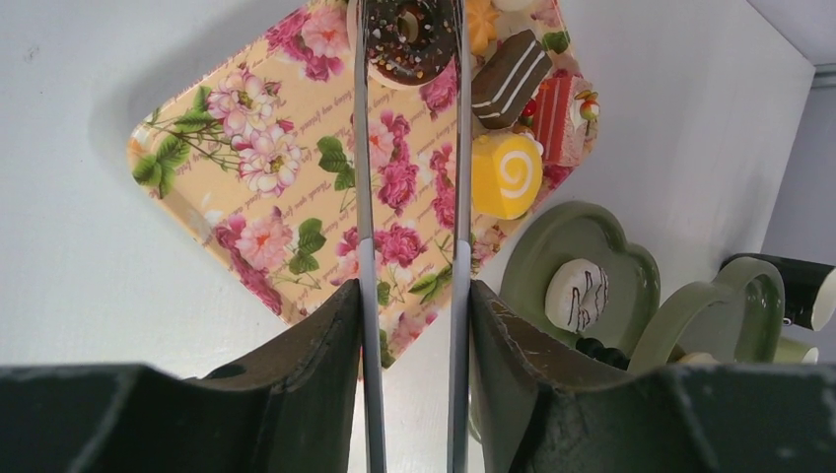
1. If the camera were level and pointing due north, would the floral tray @ 242,158 be toward the west or east?
west
2. Bucketing x into two bins where bin 0 is the right half, which does the part of the floral tray @ 242,158 fall in, column 1 or column 0?
column 1
